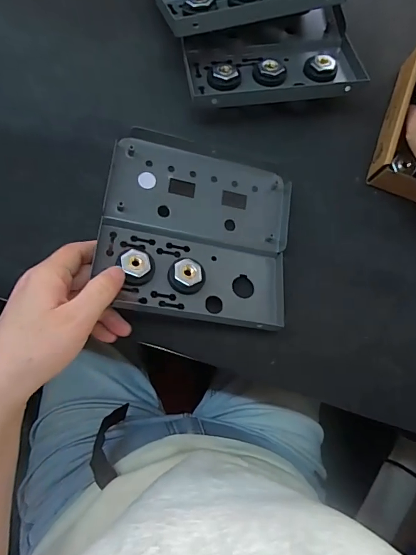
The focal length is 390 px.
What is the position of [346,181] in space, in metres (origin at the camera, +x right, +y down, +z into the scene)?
(0.132, -0.092, 0.376)

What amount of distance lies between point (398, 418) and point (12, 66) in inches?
18.33

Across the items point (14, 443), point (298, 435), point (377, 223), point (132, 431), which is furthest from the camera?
point (298, 435)

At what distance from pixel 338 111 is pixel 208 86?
132 mm

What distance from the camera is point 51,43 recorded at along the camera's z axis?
0.368 m

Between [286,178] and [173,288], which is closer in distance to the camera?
[173,288]

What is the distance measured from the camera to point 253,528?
9.36 inches

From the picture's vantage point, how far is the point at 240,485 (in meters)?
0.297

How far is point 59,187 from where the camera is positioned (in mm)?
362

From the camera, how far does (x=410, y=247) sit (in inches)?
14.04

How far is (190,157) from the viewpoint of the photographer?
0.350 meters

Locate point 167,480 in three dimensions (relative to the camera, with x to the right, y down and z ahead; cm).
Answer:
(-3.1, 15.5, 30.1)

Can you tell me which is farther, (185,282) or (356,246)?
(356,246)

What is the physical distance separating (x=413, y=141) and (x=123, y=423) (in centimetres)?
44.4

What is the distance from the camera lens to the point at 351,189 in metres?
0.373

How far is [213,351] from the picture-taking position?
0.350 metres

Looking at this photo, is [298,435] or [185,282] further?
[298,435]

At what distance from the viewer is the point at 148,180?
33.8cm

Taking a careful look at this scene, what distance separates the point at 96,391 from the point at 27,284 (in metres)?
0.310

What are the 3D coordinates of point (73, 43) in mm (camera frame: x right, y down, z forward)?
(-126, -220, 370)

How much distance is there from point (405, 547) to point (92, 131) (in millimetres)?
897

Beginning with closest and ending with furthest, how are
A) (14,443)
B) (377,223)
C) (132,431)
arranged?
(14,443) < (377,223) < (132,431)

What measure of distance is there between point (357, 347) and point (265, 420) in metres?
0.220
